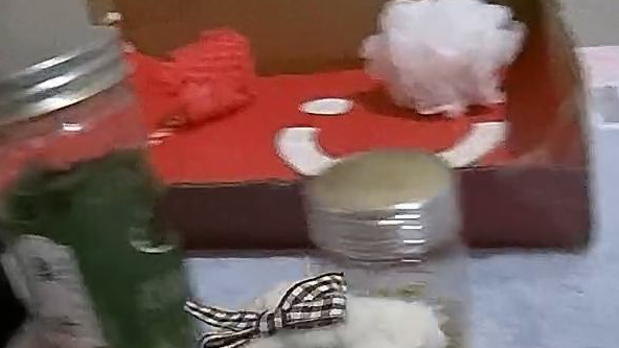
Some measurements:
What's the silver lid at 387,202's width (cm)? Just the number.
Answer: 4.0
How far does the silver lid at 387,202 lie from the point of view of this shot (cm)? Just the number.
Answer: 16.1
